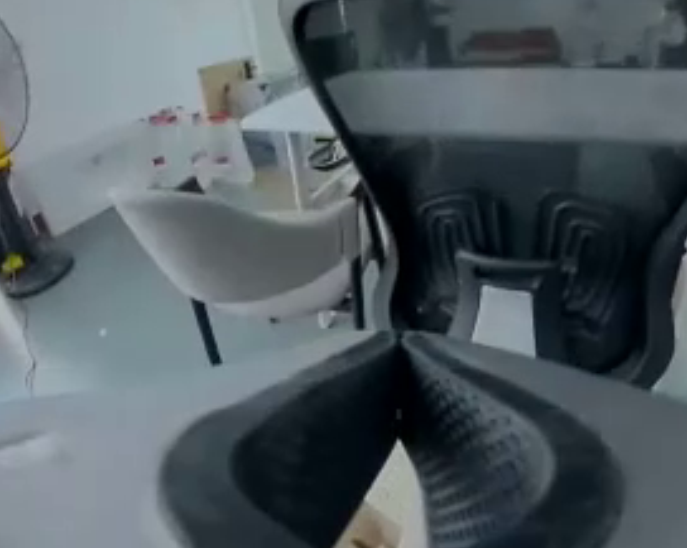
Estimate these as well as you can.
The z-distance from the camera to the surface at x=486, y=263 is 0.4 m.
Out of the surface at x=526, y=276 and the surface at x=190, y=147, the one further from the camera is the surface at x=190, y=147.
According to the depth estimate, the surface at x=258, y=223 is 0.6 m from the camera.
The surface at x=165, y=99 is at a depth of 2.7 m.
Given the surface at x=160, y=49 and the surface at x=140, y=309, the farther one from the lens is the surface at x=160, y=49.
